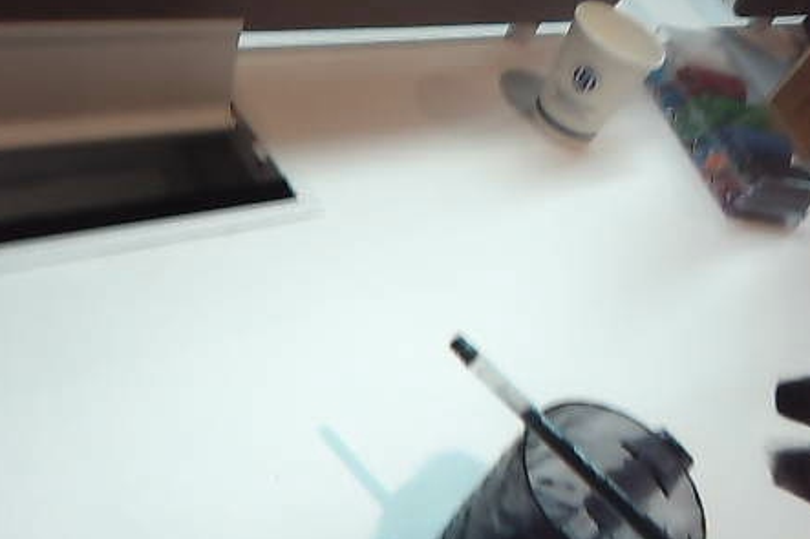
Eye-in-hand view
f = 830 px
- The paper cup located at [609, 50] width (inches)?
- Maybe 2.3 in.
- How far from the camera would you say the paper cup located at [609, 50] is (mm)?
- Close to 586 mm.
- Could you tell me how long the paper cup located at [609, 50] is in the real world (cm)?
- close to 9.6 cm
